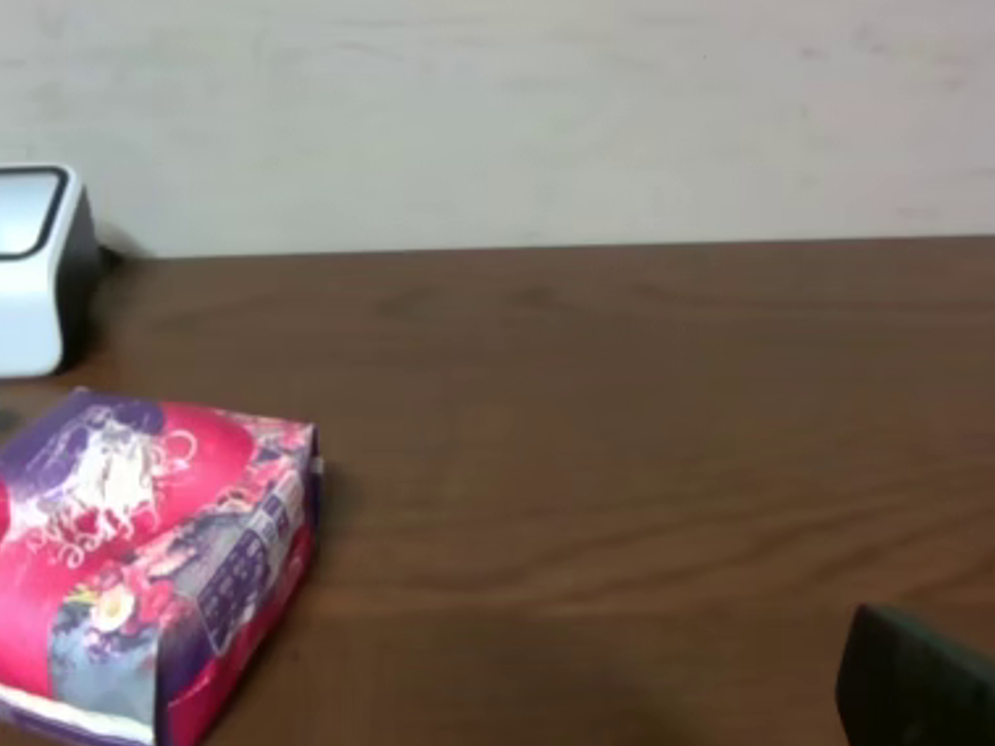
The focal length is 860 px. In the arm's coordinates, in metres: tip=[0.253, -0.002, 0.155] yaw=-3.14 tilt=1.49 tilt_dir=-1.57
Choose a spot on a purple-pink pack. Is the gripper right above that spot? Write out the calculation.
Purple-pink pack: at (103, 558)
Where the gripper would land: below the picture
Offset right in the picture ≈ -0.100 m
Offset up in the picture ≈ 0.144 m
Picture right, in the arm's axes = (cos(yaw), sin(yaw)) = (cos(-3.14), sin(-3.14)) = (-1.000, -0.002)
Picture up, in the arm's axes = (-sin(yaw), cos(yaw)) = (0.002, -1.000)
Move = offset right · picture right + offset up · picture up = -0.100 · (-1.000, -0.002) + 0.144 · (0.002, -1.000) = (0.100, -0.144) m
Goal = tip + move = (0.253, -0.002) + (0.100, -0.144) = (0.353, -0.146) m
Distance to move = √(0.100² + (-0.144)²) = 0.175 m
Lined up (within 0.02 m)? 0.175 ≥ 0.02, so no
